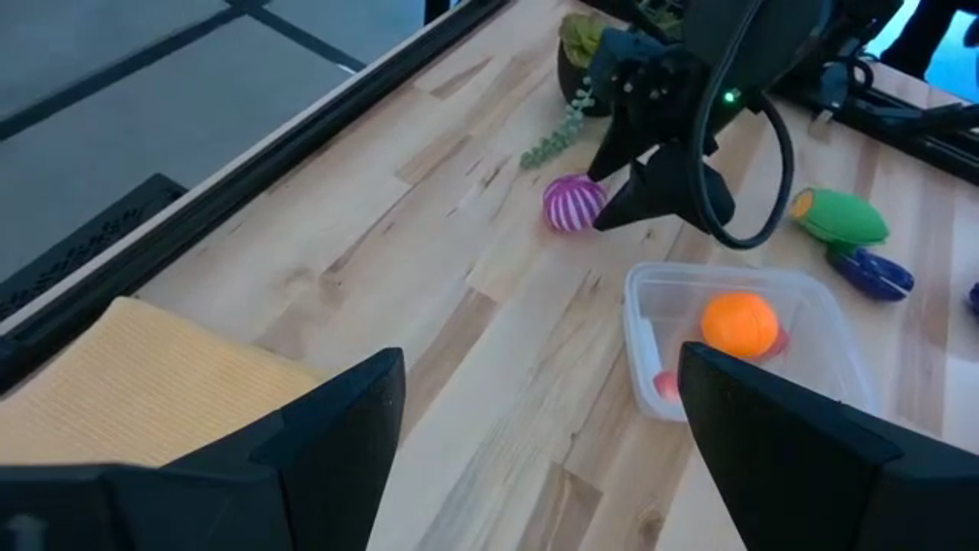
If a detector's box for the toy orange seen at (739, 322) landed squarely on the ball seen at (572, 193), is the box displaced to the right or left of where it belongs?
left
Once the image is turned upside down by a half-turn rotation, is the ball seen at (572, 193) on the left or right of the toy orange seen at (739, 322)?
right
